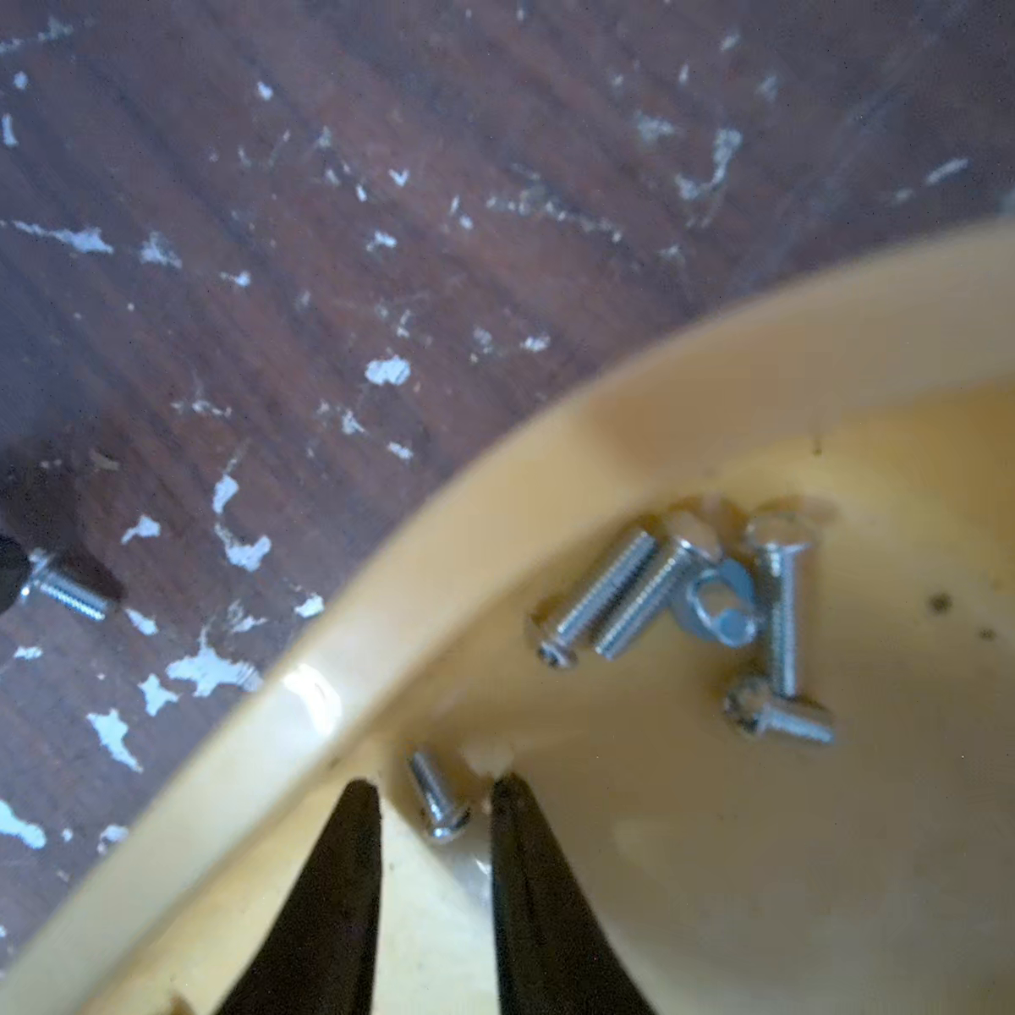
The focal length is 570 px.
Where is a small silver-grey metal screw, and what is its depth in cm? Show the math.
Pixel: (570, 622)
Opposite edges: (540, 657), (634, 528)
Apparent span = sqrt((634 - 540)^2 + (657 - 528)^2) = 160 px
Real span: about 2.3 cm
Depth = focal length * real span / apparent span = 570 * 2.3 / 160 = 8.2 cm
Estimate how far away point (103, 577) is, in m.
0.116
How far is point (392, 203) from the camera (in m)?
0.093
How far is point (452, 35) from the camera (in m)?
0.088
